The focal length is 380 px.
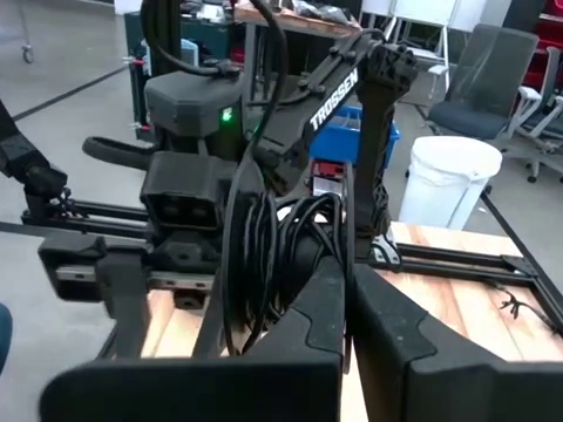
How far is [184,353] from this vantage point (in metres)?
0.542

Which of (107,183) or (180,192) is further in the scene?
(107,183)

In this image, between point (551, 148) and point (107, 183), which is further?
point (551, 148)

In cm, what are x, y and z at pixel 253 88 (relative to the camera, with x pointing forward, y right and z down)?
(259.6, -18.2, -83.2)

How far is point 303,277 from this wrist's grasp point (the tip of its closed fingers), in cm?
2.1

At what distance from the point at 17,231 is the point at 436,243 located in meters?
1.909

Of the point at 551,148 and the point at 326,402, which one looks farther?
the point at 551,148

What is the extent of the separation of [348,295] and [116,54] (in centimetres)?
539.3

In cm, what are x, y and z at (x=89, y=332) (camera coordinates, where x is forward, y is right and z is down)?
(145.2, -70.7, 45.0)

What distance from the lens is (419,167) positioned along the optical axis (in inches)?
71.08

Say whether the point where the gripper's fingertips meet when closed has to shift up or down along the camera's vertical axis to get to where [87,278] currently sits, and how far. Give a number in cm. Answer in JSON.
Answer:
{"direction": "down", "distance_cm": 2.7}

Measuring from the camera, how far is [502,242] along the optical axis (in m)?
0.865

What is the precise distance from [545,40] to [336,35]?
112.76 inches

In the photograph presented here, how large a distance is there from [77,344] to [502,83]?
2955 millimetres

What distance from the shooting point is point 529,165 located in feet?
11.154

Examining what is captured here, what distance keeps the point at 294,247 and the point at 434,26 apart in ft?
17.275

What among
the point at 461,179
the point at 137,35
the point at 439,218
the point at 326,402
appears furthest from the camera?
the point at 137,35

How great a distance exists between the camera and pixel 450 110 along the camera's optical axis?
2.672 meters

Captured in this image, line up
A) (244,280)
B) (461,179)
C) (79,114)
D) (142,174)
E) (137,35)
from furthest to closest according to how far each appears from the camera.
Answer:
(79,114)
(142,174)
(137,35)
(461,179)
(244,280)

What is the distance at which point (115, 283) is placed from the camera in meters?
0.246

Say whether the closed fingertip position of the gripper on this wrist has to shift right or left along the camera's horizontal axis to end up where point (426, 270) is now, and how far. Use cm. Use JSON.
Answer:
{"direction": "right", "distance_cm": 26.9}

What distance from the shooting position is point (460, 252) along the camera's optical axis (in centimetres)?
78.3

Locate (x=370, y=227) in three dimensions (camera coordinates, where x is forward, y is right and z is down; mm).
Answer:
(690, 164, 31)

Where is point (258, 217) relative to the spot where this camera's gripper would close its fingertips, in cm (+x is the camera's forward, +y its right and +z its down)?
(2.2, -2.7, -1.7)

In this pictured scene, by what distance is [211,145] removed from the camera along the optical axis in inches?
11.19

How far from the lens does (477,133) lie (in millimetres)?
2465

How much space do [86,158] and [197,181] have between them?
261.0cm
